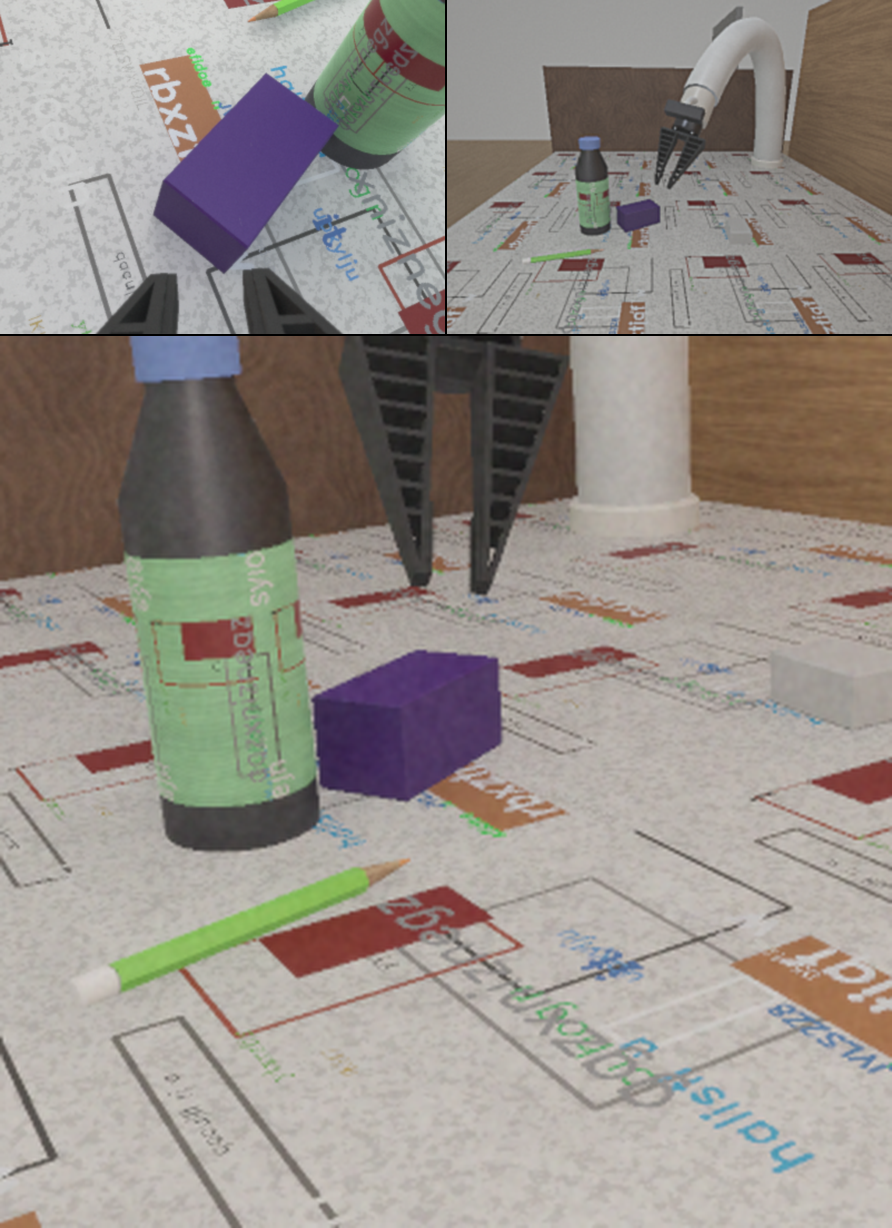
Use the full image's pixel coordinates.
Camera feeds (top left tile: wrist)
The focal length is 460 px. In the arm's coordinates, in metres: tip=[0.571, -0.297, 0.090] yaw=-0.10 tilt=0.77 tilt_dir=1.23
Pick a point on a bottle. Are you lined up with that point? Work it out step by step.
Bottle: pixel (444, 16)
Where the gripper would land if lowered straight down: (178, 321)
Gap right in the image ≈ 0.068 m
Gap up in the image ≈ 0.071 m
Image right, in the arm's axes = (cos(yaw), sin(yaw)) = (cos(-0.10), sin(-0.10)) = (0.995, -0.100)
Image up, in the arm's axes = (-sin(yaw), cos(yaw)) = (0.100, 0.995)
Move = gap right × image right + gap up × image up = 0.068 × (0.995, -0.100) + 0.071 × (0.100, 0.995) = (0.075, 0.064) m
Target = tip + move = (0.571, -0.297) + (0.075, 0.064) = (0.646, -0.233) m
Distance to move = √(0.075² + 0.064²) = 0.099 m
Lined up (within 0.02 m)? 0.099 ≥ 0.02, so no
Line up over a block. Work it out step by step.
Block: pixel (241, 172)
Where the gripper would land if lowered straight down: (178, 321)
Gap right in the image ≈ 0.018 m
Gap up in the image ≈ 0.043 m
Image right, in the arm's axes = (cos(yaw), sin(yaw)) = (cos(-0.10), sin(-0.10)) = (0.995, -0.100)
Image up, in the arm's axes = (-sin(yaw), cos(yaw)) = (0.100, 0.995)
Move = gap right × image right + gap up × image up = 0.018 × (0.995, -0.100) + 0.043 × (0.100, 0.995) = (0.022, 0.041) m
Target = tip + move = (0.571, -0.297) + (0.022, 0.041) = (0.593, -0.256) m
Distance to move = √(0.022² + 0.041²) = 0.047 m
Lined up before moving (within 0.02 m)? 0.047 ≥ 0.02, so no
